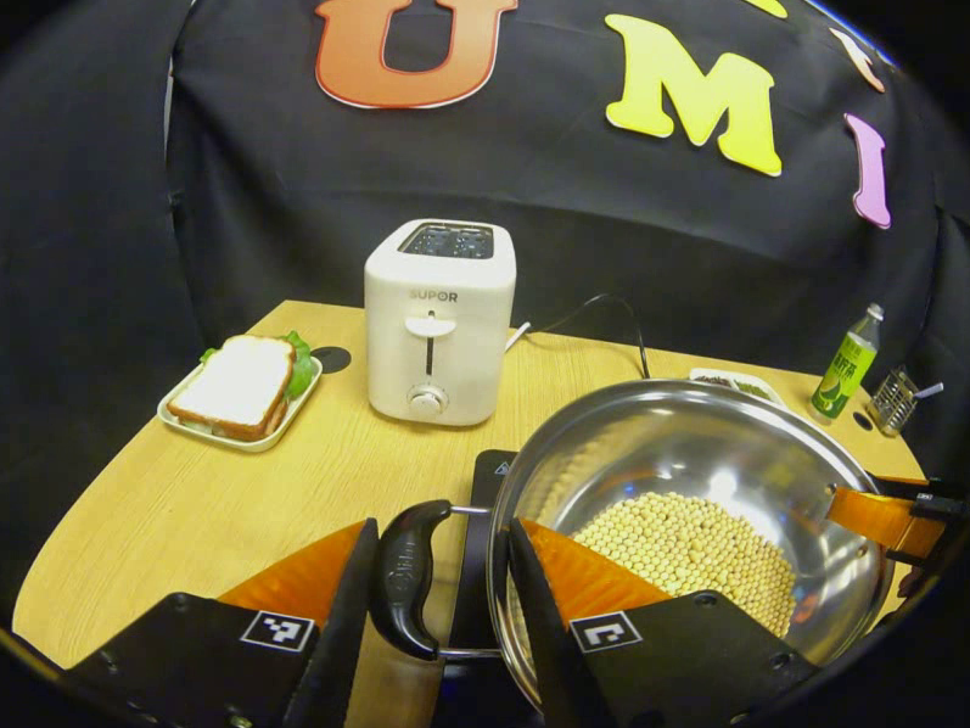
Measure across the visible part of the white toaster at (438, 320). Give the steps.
Physical span ≈ 10.8 cm
Endpoints: (365, 313), (507, 328)
Span in the image = √((507 - 365)² + (328 - 313)²) = 143 px
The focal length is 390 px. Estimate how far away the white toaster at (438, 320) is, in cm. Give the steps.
Distance from the camera = focal length · physical span / span in the image = 390 · 10.8 / 143 = 29.5 cm
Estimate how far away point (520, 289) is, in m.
0.604
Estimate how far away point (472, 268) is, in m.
0.276
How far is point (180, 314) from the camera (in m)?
0.565
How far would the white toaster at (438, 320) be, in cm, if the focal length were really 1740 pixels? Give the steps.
Distance from the camera = focal length · physical span / span in the image = 1740 · 10.8 / 143 = 131.4 cm
